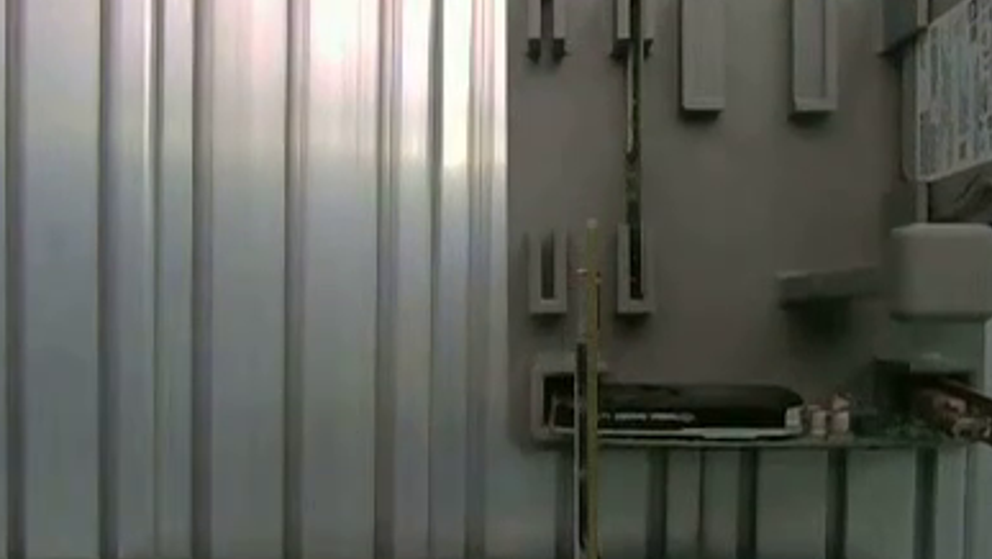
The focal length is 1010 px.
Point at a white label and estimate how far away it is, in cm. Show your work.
Location: (957, 57)
Edges: (957, 173), (961, 2)
Span in the image = sqrt((961 - 957)**2 + (173 - 2)**2) = 171 px
Physical span ~ 6.2 cm
Depth = focal length * physical span / span in the image = 1010 * 6.2 / 171 = 36.6 cm
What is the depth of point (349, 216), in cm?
43.2
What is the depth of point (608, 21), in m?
0.42
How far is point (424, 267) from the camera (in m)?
0.43
